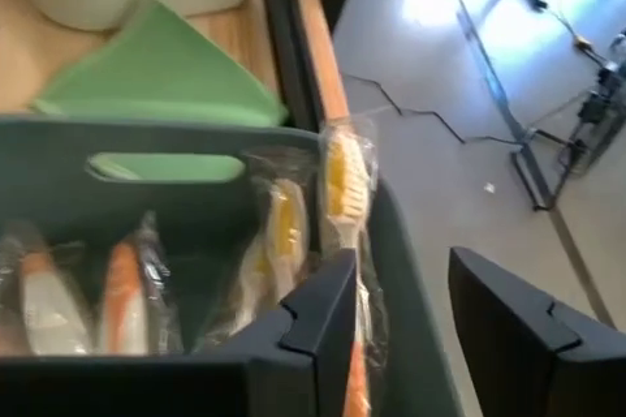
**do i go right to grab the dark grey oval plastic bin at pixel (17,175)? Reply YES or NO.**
NO

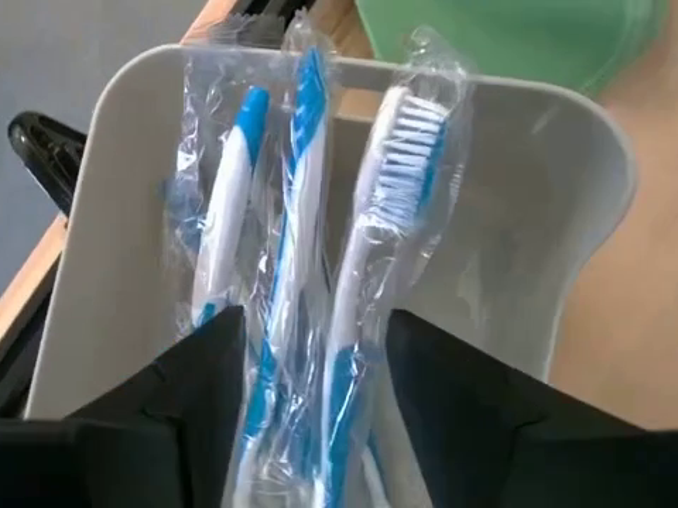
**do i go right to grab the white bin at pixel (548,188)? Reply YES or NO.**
YES

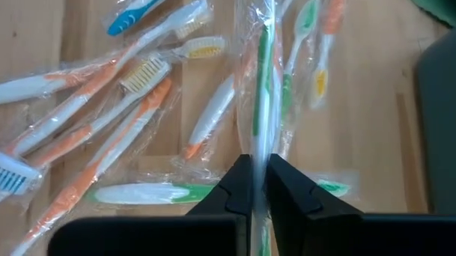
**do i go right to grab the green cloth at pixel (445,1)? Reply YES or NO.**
YES

